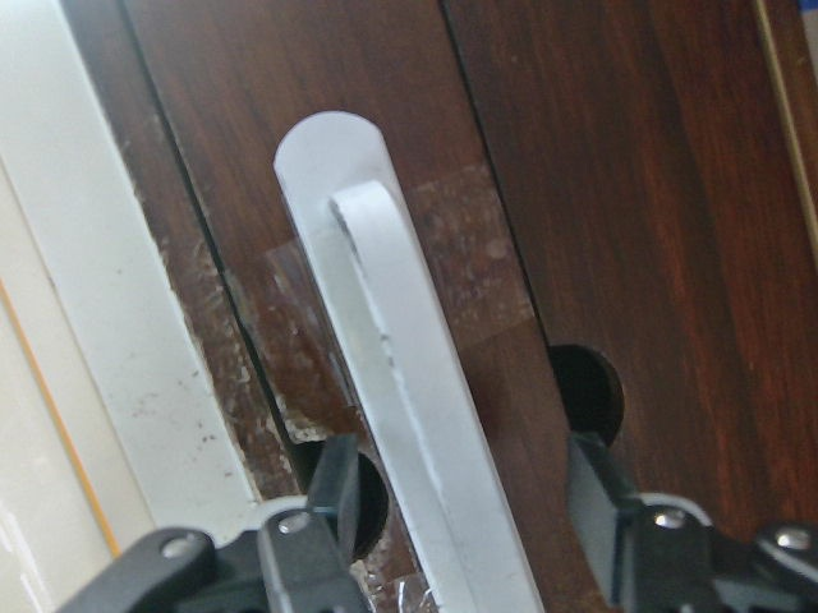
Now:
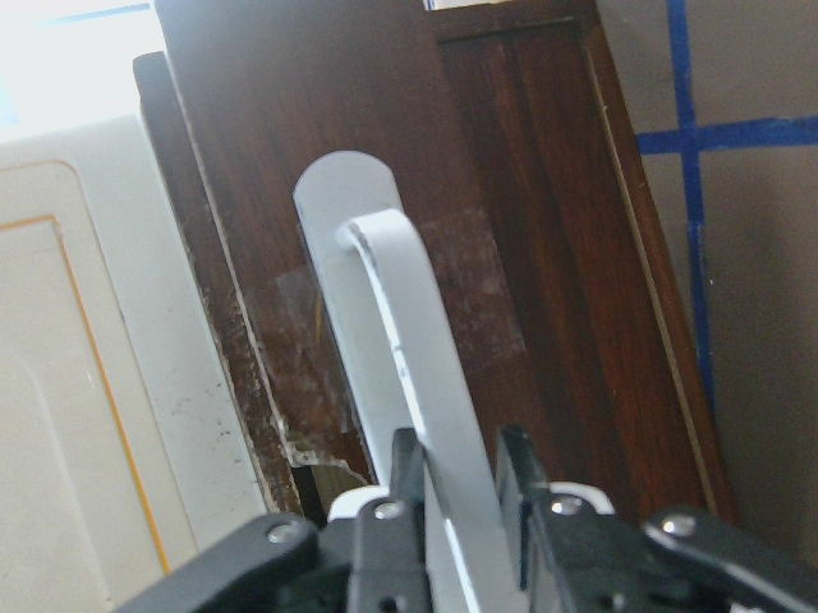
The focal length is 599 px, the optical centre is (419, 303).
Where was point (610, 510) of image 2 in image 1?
on the gripper
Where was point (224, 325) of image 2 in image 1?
[194, 290]
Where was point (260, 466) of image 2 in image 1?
[257, 485]
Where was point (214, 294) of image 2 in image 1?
[175, 247]
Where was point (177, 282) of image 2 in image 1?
[124, 232]
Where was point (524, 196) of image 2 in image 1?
[626, 83]
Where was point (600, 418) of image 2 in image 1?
[730, 399]
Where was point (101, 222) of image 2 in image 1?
[8, 149]
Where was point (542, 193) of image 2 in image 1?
[653, 78]
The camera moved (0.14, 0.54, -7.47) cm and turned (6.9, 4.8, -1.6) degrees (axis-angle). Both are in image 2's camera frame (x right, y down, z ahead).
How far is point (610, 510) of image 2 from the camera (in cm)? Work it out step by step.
In image 1: it moves with the camera, so can't triangulate
Estimated depth: about 12.0 cm
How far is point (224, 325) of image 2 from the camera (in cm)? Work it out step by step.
In image 1: (194, 290)
Lens distortion: small
With the camera's turn undone = (194, 290) rotated by (-6.9, -4.8, 1.6) degrees = (133, 356)
Parallax in x = 133 - 224 = -91 px
Pixels from centre = 133 - 419 = -286 px
Depth = (focal length * move right - pixels from centre * move ahead) / parallax = (599 * 0.14 - (-286) * (-7.47)) / (-91) = (83.86 - 2136.42) / (-91) = -2052.56 / (-91) = 22.6 cm
